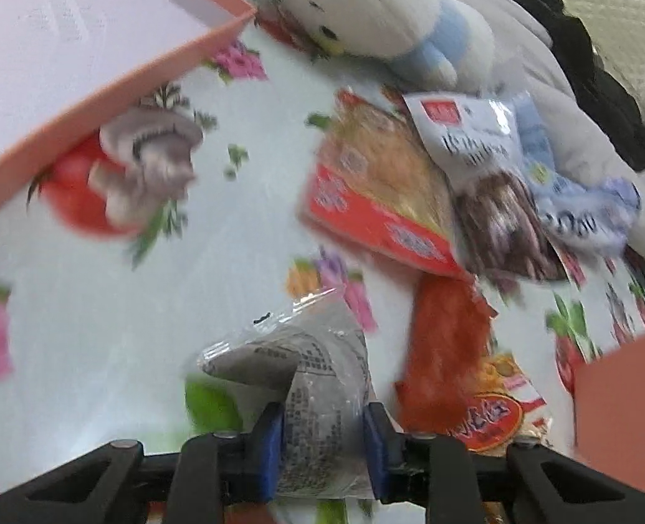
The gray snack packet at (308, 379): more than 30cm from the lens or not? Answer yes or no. no
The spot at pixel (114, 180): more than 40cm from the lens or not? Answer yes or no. no
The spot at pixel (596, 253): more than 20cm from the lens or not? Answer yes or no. yes
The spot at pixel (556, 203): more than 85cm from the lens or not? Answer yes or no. no
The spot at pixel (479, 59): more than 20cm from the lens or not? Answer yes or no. yes
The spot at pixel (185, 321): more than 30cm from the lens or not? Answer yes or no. no
